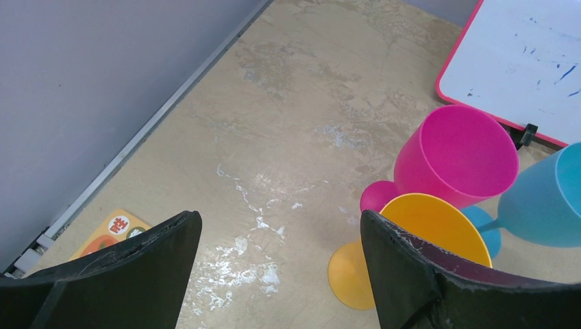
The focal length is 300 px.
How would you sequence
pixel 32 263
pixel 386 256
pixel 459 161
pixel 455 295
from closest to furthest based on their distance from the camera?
1. pixel 455 295
2. pixel 386 256
3. pixel 459 161
4. pixel 32 263

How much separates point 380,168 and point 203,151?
24.0cm

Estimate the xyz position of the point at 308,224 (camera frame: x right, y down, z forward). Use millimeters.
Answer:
(17, 70, 363)

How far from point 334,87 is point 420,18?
24.8 centimetres

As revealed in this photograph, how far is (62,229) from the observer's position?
34.7 cm

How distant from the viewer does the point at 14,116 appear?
274mm

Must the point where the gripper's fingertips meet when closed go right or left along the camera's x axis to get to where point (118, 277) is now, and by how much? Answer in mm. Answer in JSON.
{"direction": "left", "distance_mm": 39}

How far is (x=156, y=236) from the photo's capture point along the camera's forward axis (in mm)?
104

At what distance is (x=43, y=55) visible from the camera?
0.895 ft

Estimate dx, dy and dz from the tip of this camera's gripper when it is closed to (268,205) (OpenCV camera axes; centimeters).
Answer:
(-2.5, 2.2, 22.0)

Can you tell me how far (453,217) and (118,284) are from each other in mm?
209

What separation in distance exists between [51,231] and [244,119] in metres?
0.269

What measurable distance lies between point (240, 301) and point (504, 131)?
30.2cm

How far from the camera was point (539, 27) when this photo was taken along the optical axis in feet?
1.245

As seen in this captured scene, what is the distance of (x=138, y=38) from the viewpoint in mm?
360

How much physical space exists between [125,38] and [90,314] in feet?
1.201

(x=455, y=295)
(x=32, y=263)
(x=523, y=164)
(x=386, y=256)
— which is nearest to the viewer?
(x=455, y=295)

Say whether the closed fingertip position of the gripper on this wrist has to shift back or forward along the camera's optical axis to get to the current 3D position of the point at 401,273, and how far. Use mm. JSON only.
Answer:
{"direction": "back", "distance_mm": 54}

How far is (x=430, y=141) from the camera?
283mm

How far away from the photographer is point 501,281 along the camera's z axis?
0.061 m

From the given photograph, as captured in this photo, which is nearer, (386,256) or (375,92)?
(386,256)

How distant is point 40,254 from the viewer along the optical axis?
0.328 metres

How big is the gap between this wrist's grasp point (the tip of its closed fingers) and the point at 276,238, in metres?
0.213

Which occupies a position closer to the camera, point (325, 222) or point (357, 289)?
point (357, 289)

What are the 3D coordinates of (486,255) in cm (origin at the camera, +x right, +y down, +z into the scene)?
(12.9, 6.0, 19.7)

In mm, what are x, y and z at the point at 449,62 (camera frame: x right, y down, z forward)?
(225, -151, 423)

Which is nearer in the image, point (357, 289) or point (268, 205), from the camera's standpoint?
point (357, 289)
